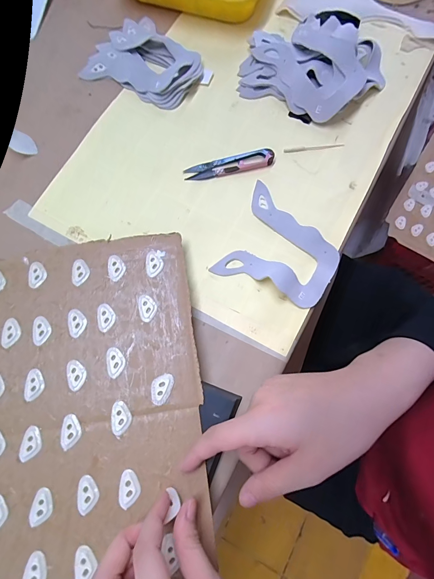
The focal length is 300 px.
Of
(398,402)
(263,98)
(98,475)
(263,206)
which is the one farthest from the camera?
(263,98)

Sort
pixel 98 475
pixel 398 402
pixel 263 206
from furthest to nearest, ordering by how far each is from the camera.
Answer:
pixel 263 206 → pixel 98 475 → pixel 398 402

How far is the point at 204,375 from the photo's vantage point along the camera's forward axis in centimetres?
28.5

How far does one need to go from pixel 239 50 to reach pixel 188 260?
28.1cm

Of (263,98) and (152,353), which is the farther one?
(263,98)

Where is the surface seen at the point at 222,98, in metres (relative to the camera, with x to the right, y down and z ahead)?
(0.007, -0.231, 0.363)

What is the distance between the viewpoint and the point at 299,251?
0.315 meters

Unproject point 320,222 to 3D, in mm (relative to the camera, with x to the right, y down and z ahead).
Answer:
(108, -70, 315)

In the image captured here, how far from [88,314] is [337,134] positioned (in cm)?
33.5

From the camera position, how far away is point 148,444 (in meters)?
0.246

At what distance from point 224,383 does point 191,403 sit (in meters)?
0.041

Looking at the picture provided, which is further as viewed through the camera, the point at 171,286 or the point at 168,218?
the point at 168,218

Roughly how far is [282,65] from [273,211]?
0.178 meters

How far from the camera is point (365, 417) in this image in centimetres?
20.2

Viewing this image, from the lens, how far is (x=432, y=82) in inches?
16.11

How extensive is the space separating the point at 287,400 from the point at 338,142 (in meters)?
0.294

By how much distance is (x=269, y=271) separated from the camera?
304mm

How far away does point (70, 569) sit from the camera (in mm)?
225

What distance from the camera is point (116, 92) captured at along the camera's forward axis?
0.368 metres

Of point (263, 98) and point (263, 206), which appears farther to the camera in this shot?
point (263, 98)

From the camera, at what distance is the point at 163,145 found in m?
0.349

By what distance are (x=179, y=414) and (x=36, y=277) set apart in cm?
18.4

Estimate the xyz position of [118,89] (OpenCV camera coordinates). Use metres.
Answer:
(-0.120, -0.246, 0.368)
